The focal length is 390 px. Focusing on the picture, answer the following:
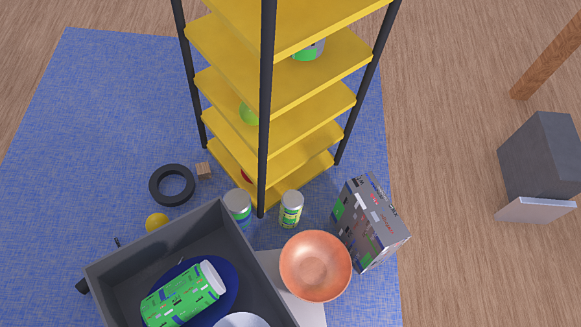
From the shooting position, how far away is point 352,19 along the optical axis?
0.599 m

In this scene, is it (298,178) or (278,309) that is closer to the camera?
(278,309)

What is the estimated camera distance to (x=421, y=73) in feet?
8.226

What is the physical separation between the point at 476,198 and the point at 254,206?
1.528 m

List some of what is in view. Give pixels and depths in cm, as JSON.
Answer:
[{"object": "can", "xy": [239, 206], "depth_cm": 89.7}, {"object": "jar", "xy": [183, 296], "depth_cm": 74.8}, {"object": "box", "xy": [367, 222], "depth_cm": 81.3}]

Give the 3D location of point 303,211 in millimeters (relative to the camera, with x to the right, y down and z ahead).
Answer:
(33, 126, 1036)

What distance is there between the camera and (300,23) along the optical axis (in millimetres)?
571

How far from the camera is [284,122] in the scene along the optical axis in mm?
817

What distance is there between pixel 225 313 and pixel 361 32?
2294mm

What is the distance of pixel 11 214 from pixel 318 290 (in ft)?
2.539

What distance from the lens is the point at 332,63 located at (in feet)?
2.375

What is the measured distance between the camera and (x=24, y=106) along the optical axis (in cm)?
213.9

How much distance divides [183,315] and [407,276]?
1.359 metres

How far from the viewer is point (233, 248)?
3.178 ft

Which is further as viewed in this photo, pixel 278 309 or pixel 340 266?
pixel 340 266

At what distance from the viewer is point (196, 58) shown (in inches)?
49.86

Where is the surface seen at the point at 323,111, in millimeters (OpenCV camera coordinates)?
(71, -112, 840)
